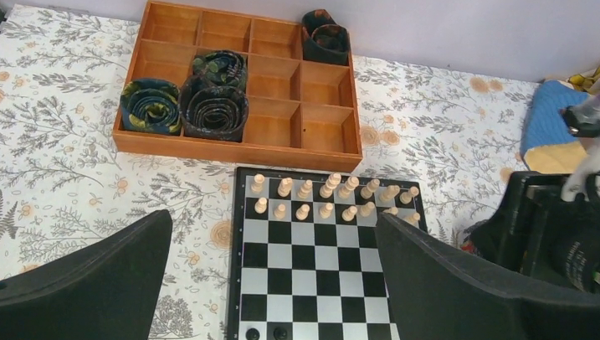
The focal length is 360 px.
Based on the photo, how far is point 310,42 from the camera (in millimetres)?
581

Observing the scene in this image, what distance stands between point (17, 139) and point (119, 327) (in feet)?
1.662

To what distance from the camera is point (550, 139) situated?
26.98 inches

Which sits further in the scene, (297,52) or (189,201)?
(297,52)

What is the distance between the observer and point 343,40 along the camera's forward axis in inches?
24.21

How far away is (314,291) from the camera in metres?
0.454

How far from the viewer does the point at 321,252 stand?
480 millimetres

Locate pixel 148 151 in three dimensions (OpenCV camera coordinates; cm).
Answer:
(-21.4, -2.5, 49.6)

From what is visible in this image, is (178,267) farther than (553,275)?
Yes

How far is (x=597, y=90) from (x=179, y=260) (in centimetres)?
80.7

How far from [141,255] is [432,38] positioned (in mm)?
683

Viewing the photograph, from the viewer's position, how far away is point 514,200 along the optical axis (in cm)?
29.2

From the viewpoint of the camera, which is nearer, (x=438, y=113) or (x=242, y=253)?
(x=242, y=253)

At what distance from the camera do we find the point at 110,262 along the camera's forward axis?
0.300ft

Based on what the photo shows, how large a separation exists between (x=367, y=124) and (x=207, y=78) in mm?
278

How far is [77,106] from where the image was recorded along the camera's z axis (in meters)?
0.509

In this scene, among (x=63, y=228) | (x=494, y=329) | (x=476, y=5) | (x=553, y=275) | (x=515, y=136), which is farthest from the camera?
(x=515, y=136)

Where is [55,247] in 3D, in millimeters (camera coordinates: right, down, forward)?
(-299, 95, 419)

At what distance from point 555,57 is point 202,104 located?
68.0 centimetres

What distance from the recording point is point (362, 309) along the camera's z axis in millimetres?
458

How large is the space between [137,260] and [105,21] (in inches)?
24.57

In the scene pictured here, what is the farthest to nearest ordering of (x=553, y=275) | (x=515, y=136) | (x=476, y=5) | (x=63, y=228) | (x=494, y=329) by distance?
(x=515, y=136)
(x=476, y=5)
(x=63, y=228)
(x=553, y=275)
(x=494, y=329)

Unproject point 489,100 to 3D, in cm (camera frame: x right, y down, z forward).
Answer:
(36.5, -13.4, 71.6)
